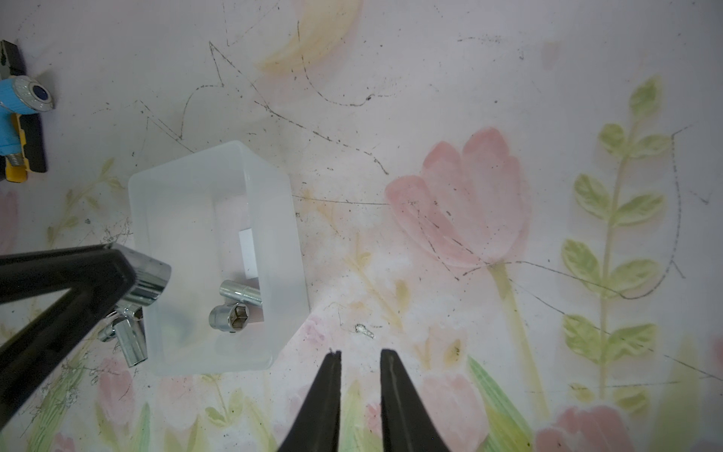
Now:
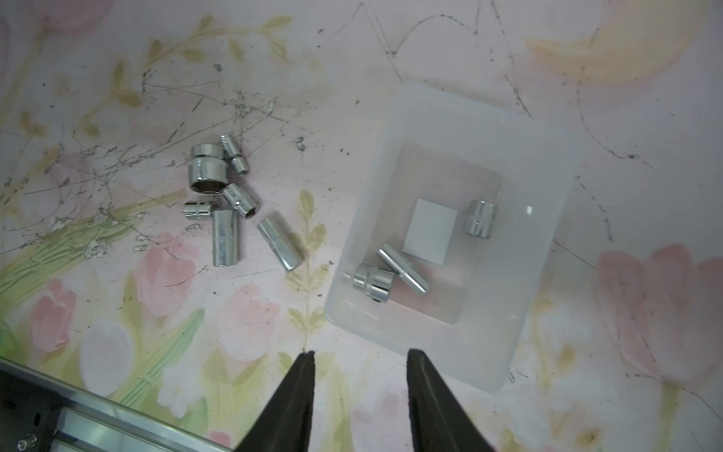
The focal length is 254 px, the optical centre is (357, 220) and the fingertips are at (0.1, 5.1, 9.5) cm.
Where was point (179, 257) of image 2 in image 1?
[118, 372]
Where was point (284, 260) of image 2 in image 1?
[168, 336]
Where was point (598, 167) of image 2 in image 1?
[349, 123]
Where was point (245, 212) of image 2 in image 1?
[133, 315]
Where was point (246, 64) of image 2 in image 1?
[102, 207]
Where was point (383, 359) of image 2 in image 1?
[274, 373]
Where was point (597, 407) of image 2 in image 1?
[448, 320]
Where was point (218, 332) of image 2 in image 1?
[162, 415]
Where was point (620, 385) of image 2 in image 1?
[456, 290]
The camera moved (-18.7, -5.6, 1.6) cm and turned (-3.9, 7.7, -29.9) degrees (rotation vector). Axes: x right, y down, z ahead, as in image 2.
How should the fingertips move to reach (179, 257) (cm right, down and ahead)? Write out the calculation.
Same point in image 1: (118, 372)
Lens distortion: small
Without the rotation = (118, 372) rotated by (3.9, -7.7, 29.9) degrees = (2, 207)
Parallax in x = 2 - 179 = -177 px
Pixels from centre = 2 - 357 = -355 px
Depth = (focal length * move right - pixels from centre * move ahead) / parallax = (254 * (-18.7) - (-355) * 1.6) / (-177) = (-4749.8 - (-568)) / (-177) = -4181.8 / (-177) = 23.6 cm
Right of the camera ≈ -16.7 cm
Down from the camera ≈ 3.2 cm
From the fingertips = (right, down, depth) - fingertips = (-16.7, 3.2, 23.6) - (0.1, 5.1, 9.5) = (-16.8, -1.9, 14.1) cm
Would the fingertips close on that exact spot? no
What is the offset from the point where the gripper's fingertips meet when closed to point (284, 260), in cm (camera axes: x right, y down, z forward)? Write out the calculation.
Same point in image 1: (168, 336)
Lens distortion: small
Without the rotation = (168, 336) rotated by (3.9, -7.7, 29.9) degrees = (79, 200)
Parallax in x = 79 - 284 = -205 px
Pixels from centre = 79 - 357 = -278 px
Depth = (focal length * move right - pixels from centre * move ahead) / parallax = (254 * (-18.7) - (-278) * 1.6) / (-205) = (-4749.8 - (-444.8)) / (-205) = -4305 / (-205) = 21.0 cm
Right of the camera ≈ -6.1 cm
Down from the camera ≈ 3.0 cm
From the fingertips = (right, down, depth) - fingertips = (-6.1, 3.0, 21.0) - (0.1, 5.1, 9.5) = (-6.2, -2.1, 11.5) cm
Would the fingertips close on that exact spot? no
